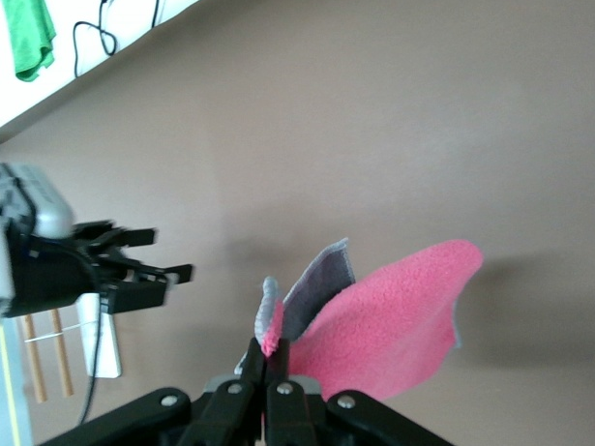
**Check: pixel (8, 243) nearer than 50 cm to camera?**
yes

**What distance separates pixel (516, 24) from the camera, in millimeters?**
It's roughly 413 mm from the lens.

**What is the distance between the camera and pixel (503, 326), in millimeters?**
Pixel (503, 326) sits about 429 mm away.

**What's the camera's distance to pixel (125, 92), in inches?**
Around 29.4 in.

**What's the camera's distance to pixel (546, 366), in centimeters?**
40.9 cm, roughly.

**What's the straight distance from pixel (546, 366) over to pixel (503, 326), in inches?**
About 2.2 in, straight-line.

